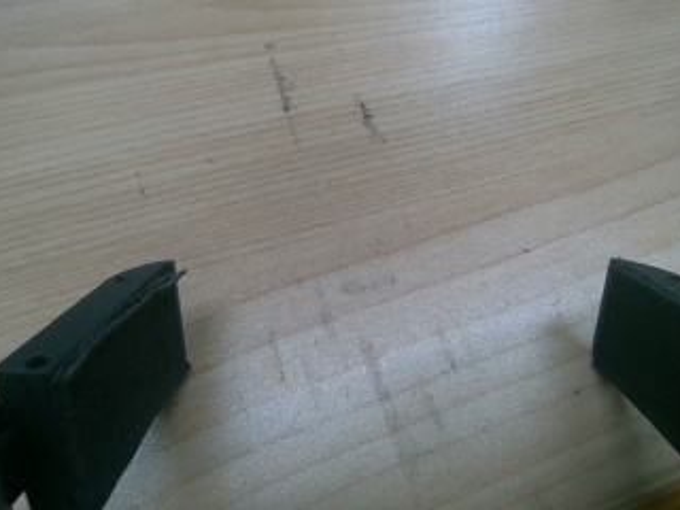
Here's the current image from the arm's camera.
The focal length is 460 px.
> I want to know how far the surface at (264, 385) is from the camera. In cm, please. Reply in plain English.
The surface at (264, 385) is at a depth of 9.6 cm.
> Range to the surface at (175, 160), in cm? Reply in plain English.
The distance from the camera to the surface at (175, 160) is 12.4 cm.
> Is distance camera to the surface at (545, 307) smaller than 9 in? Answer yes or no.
Yes.
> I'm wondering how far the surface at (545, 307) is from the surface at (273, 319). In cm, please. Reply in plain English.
A string stretched from the surface at (273, 319) to the surface at (545, 307) would measure 6.1 cm.
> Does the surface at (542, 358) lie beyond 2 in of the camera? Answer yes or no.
Yes.
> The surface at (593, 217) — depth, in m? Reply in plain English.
The z-distance from the camera to the surface at (593, 217) is 0.115 m.
